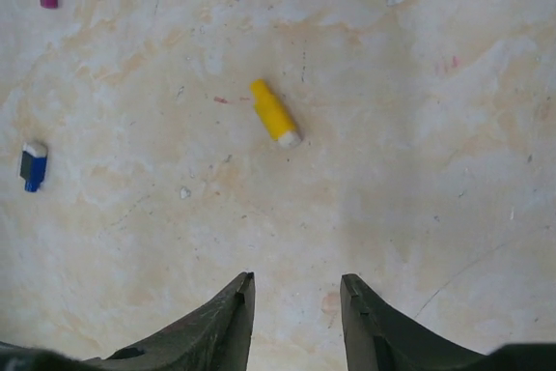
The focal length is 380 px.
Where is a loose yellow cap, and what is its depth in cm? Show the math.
Pixel: (274, 112)
Edge pixels: (253, 81), (293, 145)
Apparent size = √((293 − 253)² + (145 − 81)²) = 75 px
Real size ≈ 4.3 cm
Distance from the camera = focal length × real size ÷ apparent size = 380 × 4.3 ÷ 75 = 21.8 cm
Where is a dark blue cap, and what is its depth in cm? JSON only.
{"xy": [34, 163], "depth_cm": 29.7}
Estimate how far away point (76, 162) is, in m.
0.291
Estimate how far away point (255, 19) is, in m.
0.212
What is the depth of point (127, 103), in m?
0.259
